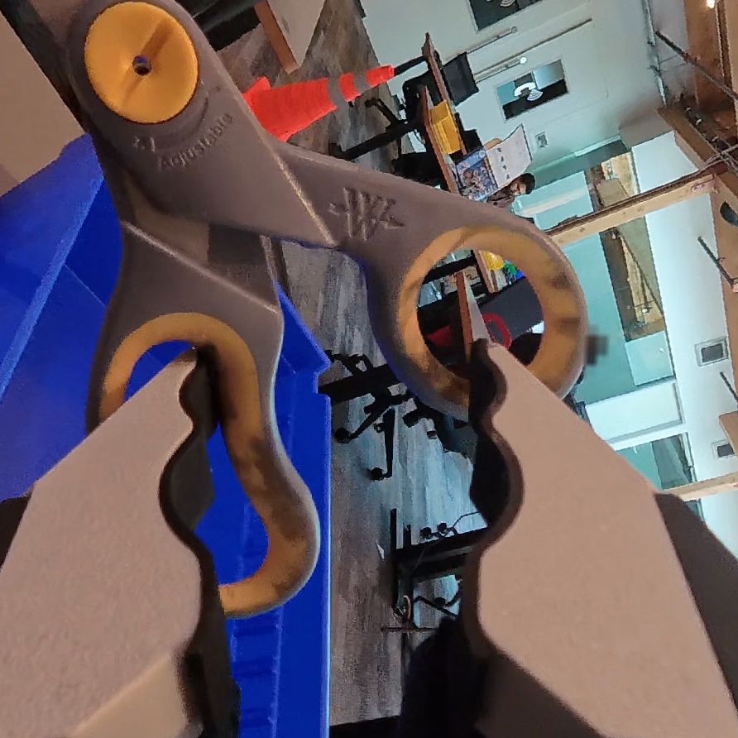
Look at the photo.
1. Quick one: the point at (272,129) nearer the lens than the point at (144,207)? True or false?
False
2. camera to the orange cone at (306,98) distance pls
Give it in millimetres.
3027 millimetres
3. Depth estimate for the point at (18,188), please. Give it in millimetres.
347 millimetres
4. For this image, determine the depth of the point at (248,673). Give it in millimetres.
324 millimetres
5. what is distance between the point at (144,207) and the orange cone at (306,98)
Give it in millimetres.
3139 millimetres
